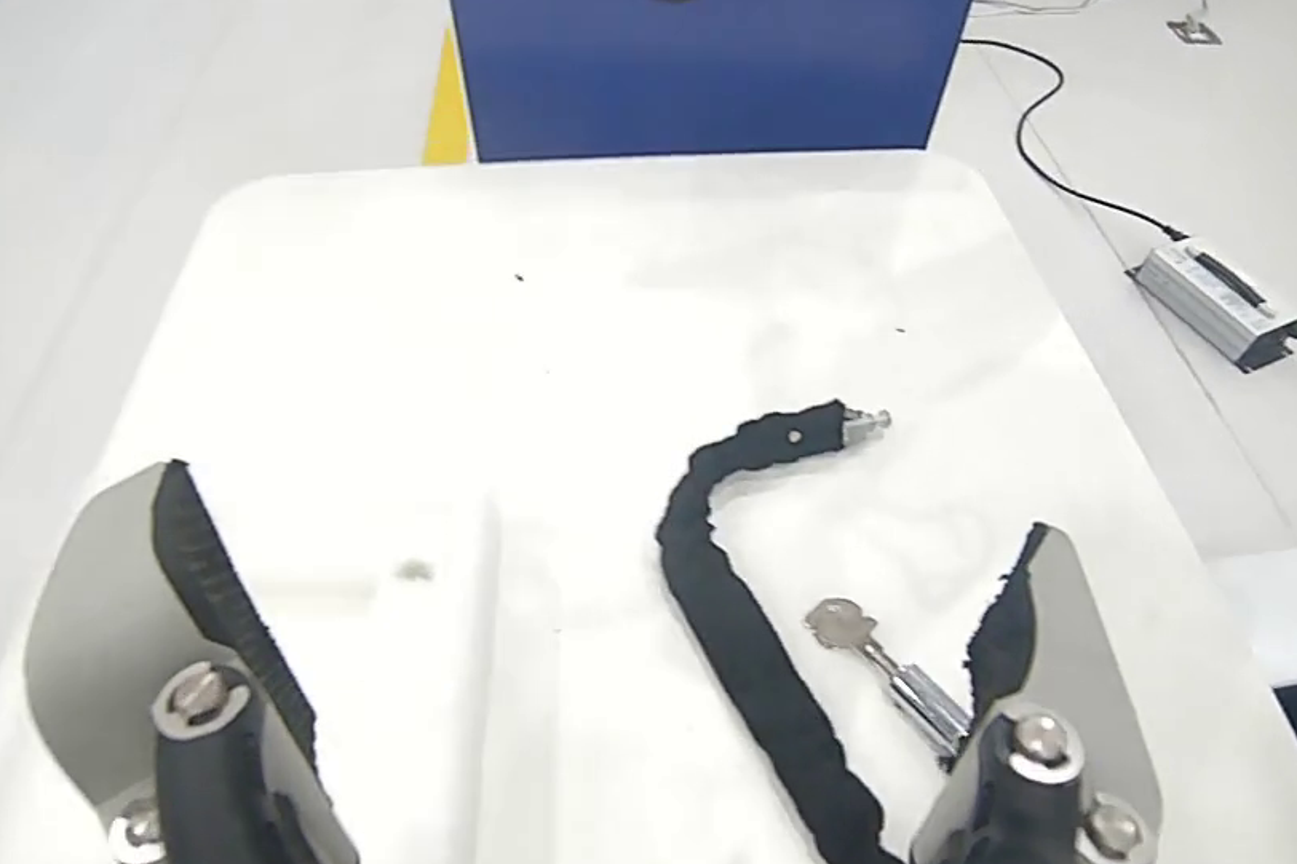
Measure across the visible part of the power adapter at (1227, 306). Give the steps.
True size ≈ 28.7 cm
Endpoints: (1153, 247), (1285, 353)
Apparent size = √((1285 − 1153)² + (353 − 247)²) = 169 px
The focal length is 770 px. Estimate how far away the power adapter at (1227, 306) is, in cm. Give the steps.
Distance from the camera = focal length × true size / apparent size = 770 × 28.7 / 169 = 130.8 cm
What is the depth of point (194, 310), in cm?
50.5
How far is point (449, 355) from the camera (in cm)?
48.1
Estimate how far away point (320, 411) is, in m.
0.454
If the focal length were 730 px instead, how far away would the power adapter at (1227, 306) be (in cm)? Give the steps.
Distance from the camera = focal length × true size / apparent size = 730 × 28.7 / 169 = 124.0 cm
